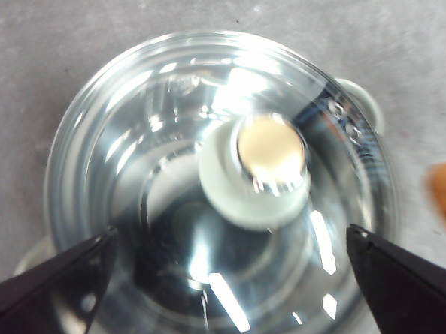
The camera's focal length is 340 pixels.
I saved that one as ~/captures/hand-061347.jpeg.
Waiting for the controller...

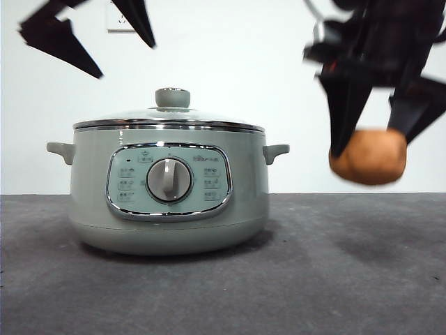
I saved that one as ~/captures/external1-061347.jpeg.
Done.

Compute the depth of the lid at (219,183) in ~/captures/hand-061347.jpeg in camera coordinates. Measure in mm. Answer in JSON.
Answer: {"estimate_mm": 190}
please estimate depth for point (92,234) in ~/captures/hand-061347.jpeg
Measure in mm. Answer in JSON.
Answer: {"estimate_mm": 219}
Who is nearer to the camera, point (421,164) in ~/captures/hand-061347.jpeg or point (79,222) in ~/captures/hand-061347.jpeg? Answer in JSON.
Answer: {"estimate": "point (79,222) in ~/captures/hand-061347.jpeg"}
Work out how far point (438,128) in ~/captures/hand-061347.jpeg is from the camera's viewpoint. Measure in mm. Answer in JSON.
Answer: {"estimate_mm": 486}
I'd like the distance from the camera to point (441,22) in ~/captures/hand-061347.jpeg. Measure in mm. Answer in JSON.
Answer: {"estimate_mm": 571}
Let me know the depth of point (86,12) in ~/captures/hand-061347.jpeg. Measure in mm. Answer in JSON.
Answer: {"estimate_mm": 419}
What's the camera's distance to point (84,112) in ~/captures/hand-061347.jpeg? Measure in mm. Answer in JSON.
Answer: {"estimate_mm": 232}
